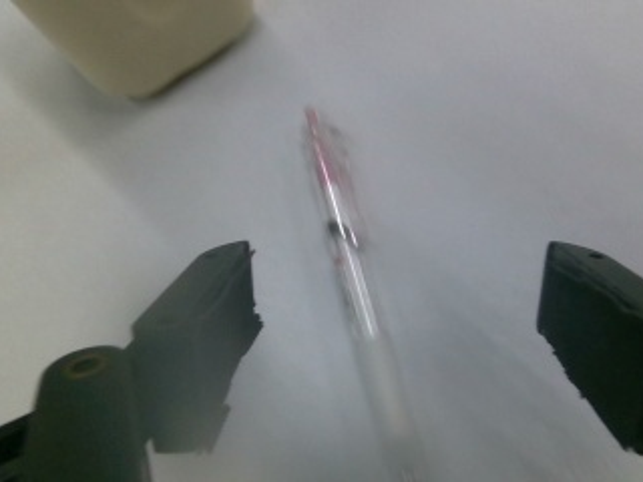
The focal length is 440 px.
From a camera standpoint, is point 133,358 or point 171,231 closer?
point 133,358

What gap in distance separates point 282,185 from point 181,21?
7.5 cm

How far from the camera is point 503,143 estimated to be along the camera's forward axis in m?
0.17

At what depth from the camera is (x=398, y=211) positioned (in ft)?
0.53

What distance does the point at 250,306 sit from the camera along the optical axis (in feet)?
0.32

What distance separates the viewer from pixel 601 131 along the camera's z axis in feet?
0.53

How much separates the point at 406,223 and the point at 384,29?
96 mm

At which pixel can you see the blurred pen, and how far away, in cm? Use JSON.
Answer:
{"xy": [342, 250], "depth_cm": 16.0}

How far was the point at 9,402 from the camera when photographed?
0.525ft

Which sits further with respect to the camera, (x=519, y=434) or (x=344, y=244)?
(x=344, y=244)

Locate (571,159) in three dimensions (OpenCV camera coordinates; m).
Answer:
(0.095, -0.031, 0.158)

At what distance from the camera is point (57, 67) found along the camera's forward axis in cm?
21.6

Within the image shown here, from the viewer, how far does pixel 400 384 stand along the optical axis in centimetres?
14.0

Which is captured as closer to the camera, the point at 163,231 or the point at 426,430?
the point at 426,430

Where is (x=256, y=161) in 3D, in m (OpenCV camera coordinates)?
(-0.026, -0.032, 0.179)

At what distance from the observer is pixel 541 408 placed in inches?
5.14

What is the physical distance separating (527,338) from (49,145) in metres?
0.21

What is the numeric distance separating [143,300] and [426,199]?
11.1 cm
